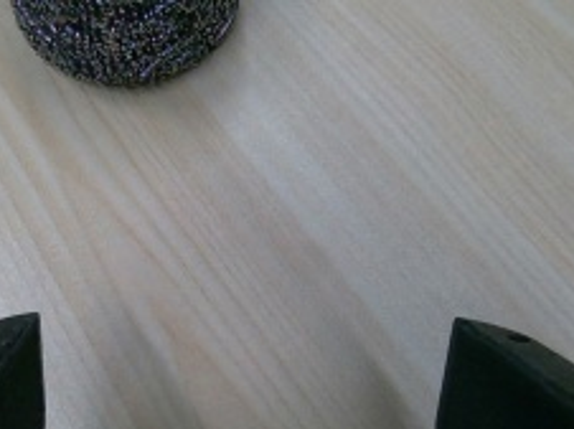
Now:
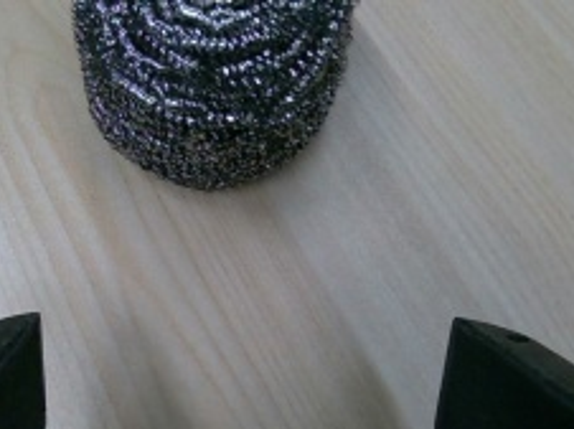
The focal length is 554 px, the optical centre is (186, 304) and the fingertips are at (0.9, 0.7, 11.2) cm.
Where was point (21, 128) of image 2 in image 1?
out of view
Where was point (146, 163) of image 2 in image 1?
[74, 67]
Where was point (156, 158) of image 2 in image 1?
[79, 54]
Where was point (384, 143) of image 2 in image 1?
[296, 32]
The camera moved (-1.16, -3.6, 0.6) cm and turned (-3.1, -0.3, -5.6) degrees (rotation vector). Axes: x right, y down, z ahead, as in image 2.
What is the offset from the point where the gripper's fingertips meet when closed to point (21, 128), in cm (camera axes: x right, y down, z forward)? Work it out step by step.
Match in image 1: out of view, so can't triangulate
Depth ≈ 14.2 cm
Right of the camera = (x − centre x) × depth / focal length = (21 − 186) × 14.2 / 554 = -4.2 cm
Down from the camera = (y − centre y) × depth / focal length = (128 − 304) × 14.2 / 554 = -4.5 cm
Offset = (right, down, depth) − fingertips = (-4.2, -4.5, 14.2) − (0.9, 0.7, 11.2) = (-5.1, -5.2, 3.0) cm
Would closing now pinch that exact spot? no
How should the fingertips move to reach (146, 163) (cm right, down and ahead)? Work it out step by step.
Match in image 1: (74, 67)
Lens distortion: small
With the camera's turn undone = (74, 67) rotated by (3.1, 0.3, 5.6) degrees = (100, 21)
Disparity in y = 21 − 163 = -142 px
Pixels from centre = 21 − 304 = -283 px
Depth = (focal length × move down − pixels from centre × move ahead) / disparity = (554 × (-3.6) − (-283) × 0.6) / (-142) = (-1994.4 − (-169.8)) / (-142) = -1824.6 / (-142) = 12.8 cm
Right of the camera = (x − centre x) × depth / focal length = (146 − 186) × 12.8 / 554 = -0.9 cm
Down from the camera = (y − centre y) × depth / focal length = (163 − 304) × 12.8 / 554 = -3.3 cm
Offset = (right, down, depth) − fingertips = (-0.9, -3.3, 12.8) − (0.9, 0.7, 11.2) = (-1.8, -4.0, 1.6) cm
Would closing now pinch that exact spot? no
